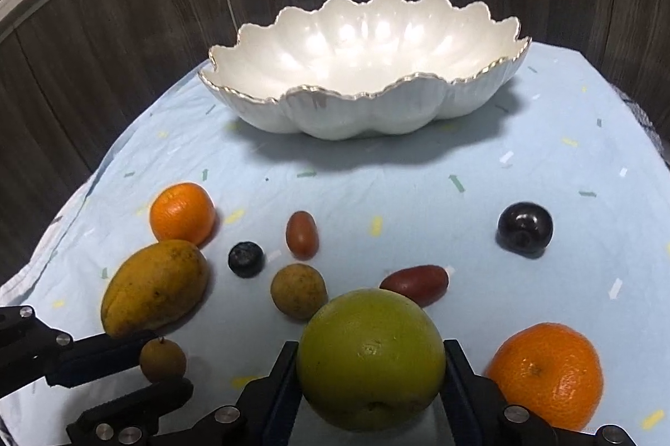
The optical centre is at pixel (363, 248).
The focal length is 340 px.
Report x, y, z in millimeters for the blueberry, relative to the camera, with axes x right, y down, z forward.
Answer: (-67, 0, 178)
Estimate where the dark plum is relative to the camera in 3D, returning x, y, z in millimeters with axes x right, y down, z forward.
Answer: (77, -16, 158)
